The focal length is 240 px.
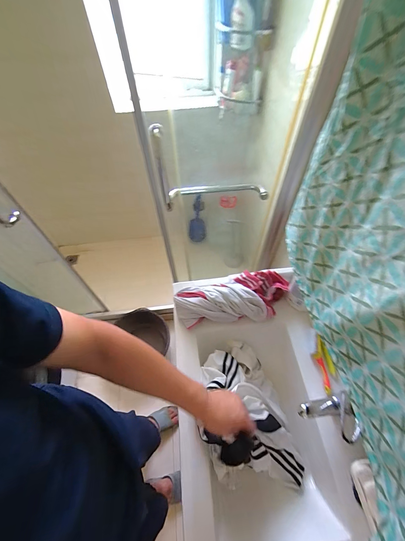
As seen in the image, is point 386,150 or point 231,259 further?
point 231,259

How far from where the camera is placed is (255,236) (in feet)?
5.67

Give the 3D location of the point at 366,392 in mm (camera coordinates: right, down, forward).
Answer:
(248, 184, 359)

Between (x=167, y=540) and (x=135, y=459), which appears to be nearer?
(x=135, y=459)

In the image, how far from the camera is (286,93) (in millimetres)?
983

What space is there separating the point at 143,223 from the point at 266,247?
1.16 m

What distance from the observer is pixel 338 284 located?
16.05 inches

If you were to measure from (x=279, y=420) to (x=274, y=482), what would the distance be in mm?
158

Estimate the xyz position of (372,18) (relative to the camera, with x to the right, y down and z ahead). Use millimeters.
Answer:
(195, -288, 272)

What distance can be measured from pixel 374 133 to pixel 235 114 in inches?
40.26

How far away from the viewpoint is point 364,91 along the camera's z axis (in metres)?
0.30

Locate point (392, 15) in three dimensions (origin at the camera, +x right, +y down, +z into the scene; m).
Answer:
(0.206, -0.275, 0.258)

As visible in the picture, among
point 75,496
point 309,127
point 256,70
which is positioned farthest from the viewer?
point 256,70

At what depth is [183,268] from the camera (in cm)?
210.8

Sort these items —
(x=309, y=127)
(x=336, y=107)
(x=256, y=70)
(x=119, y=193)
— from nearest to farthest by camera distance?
(x=336, y=107)
(x=309, y=127)
(x=256, y=70)
(x=119, y=193)

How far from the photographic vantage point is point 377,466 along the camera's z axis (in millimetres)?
340

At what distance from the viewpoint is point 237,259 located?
74.84 inches

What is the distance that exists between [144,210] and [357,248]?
167.5 cm

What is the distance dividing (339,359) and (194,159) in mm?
1295

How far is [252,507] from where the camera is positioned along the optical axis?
0.59 meters

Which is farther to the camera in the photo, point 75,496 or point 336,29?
point 336,29

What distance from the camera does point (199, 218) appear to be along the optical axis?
5.882 ft

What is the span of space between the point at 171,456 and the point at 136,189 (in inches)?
64.00
